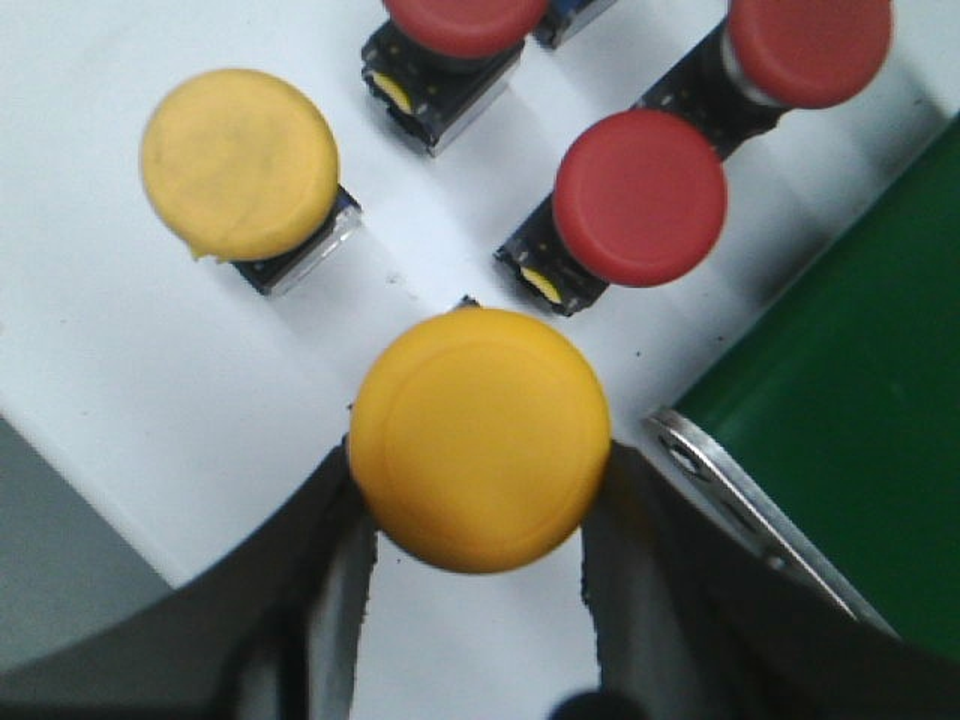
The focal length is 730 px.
[INFO] the red button at (x=641, y=180) ↔ the yellow button at (x=477, y=441) distance: 76mm
[INFO] the red button at (x=641, y=180) aperture needed: 37mm
[INFO] required jaw opening for the yellow button at (x=477, y=441): 40mm
[INFO] depth at the yellow button at (x=477, y=441): 112mm
